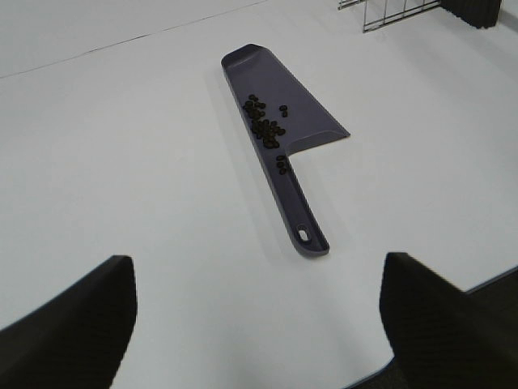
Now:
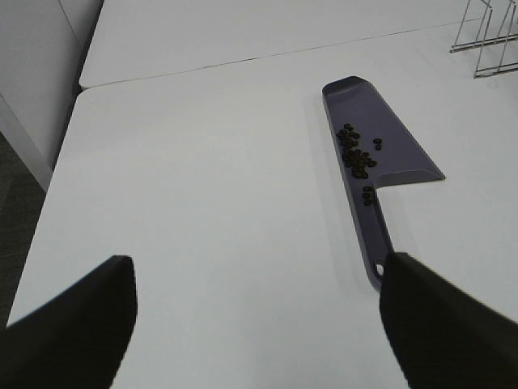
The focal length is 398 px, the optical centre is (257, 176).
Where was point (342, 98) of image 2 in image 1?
[243, 68]
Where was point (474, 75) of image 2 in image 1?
[363, 30]
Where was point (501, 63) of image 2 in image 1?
[385, 15]
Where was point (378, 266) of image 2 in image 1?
[301, 232]
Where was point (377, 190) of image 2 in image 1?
[289, 157]
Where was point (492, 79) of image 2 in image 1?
[379, 32]
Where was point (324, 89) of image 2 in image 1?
[223, 61]
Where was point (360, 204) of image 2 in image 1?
[276, 174]
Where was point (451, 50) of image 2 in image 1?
[339, 7]
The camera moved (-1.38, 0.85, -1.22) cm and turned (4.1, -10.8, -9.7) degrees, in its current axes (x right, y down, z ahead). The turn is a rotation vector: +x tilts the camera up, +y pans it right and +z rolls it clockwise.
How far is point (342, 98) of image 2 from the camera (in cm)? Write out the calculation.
Match in image 1: (243, 68)
Lens distortion: small
With the camera's turn undone = (243, 68) rotated by (-4.1, 10.8, 9.7) degrees = (334, 102)
Shift in x = 334 - 342 = -8 px, too small to triangulate
Depth by eye ≈ 57.5 cm
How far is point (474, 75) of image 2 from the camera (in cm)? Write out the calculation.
Match in image 1: (363, 30)
Lens distortion: small
With the camera's turn undone = (363, 30) rotated by (-4.1, 10.8, 9.7) degrees = (468, 79)
Shift in x = 468 - 474 = -6 px, too small to triangulate
Depth by eye ≈ 57.1 cm
